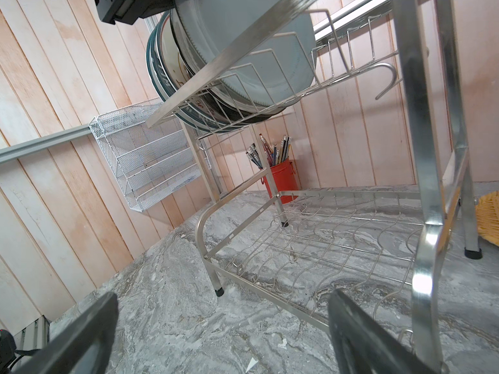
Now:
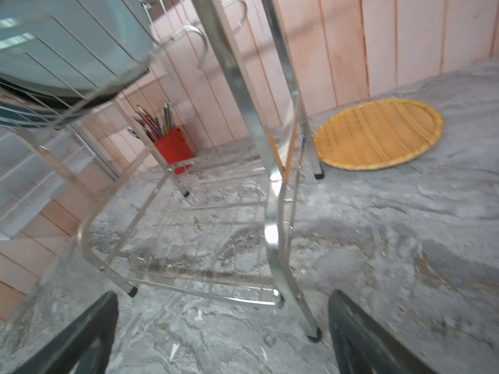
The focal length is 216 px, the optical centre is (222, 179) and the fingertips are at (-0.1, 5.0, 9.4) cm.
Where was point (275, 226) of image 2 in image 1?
[429, 277]
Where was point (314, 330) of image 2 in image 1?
out of view
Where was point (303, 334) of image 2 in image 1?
out of view
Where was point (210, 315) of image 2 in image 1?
[296, 349]
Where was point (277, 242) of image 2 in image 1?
[430, 294]
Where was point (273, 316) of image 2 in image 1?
out of view
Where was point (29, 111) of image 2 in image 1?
[211, 117]
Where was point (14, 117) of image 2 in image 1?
[198, 120]
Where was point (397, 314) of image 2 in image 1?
out of view
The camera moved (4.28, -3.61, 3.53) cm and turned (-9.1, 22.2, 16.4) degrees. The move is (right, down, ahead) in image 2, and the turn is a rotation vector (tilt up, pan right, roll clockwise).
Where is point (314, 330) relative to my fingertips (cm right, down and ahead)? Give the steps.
Same point in image 1: out of view, so can't triangulate
Depth by eye ≈ 21.5 cm
Right of the camera ≈ 9.3 cm
Down from the camera ≈ 14.1 cm
From the fingertips = (right, down, depth) - fingertips = (9.3, 14.1, 21.5) - (-0.1, 5.0, 9.4) = (9.4, 9.1, 12.1) cm
Between the fingers? no
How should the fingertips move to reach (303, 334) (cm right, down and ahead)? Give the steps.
Same point in image 1: out of view, so can't triangulate
Depth by eye ≈ 23.2 cm
Right of the camera ≈ 8.8 cm
Down from the camera ≈ 15.7 cm
From the fingertips = (right, down, depth) - fingertips = (8.8, 15.7, 23.2) - (-0.1, 5.0, 9.4) = (8.9, 10.7, 13.8) cm
Between the fingers? no
